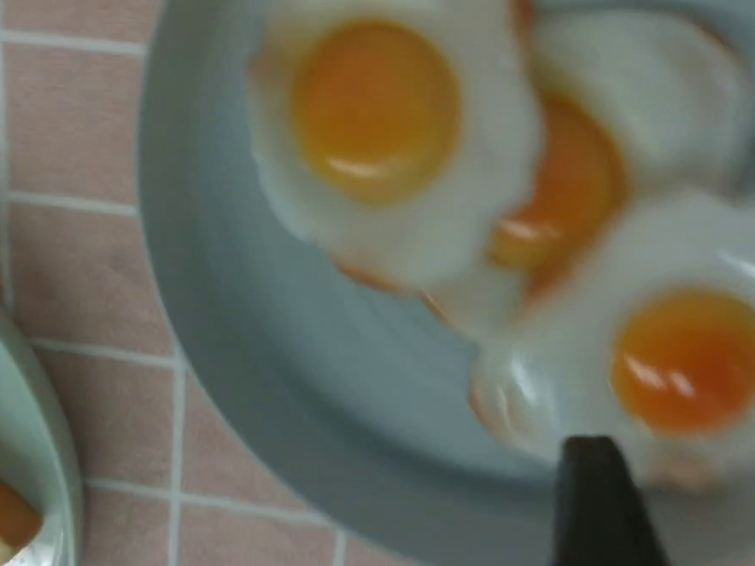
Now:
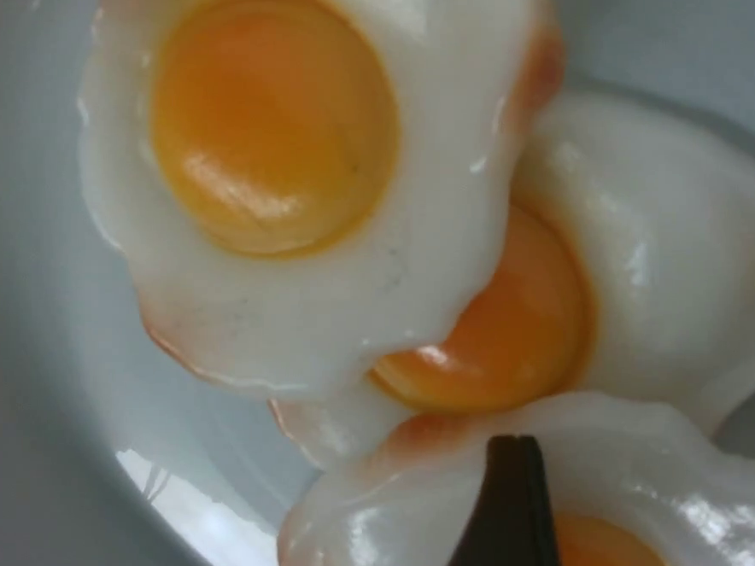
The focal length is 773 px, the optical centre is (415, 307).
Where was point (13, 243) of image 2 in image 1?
[227, 273]
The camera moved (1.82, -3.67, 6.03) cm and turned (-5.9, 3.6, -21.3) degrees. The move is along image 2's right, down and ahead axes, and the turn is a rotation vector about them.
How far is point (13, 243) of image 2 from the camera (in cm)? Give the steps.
In image 1: (227, 273)
Lens distortion: small
Corrected for the turn = (227, 273) rotated by (5.9, -3.6, 21.3) degrees = (214, 116)
Disparity in x = 214 - 13 = 201 px
Pixels from centre = 214 - 415 = -201 px
Depth = (focal length * move right - pixels from centre * move ahead) / disparity = (773 * 1.82 - (-201) * 6.03) / 201 = (1406.86 - (-1212.03)) / 201 = 2618.89 / 201 = 13.0 cm
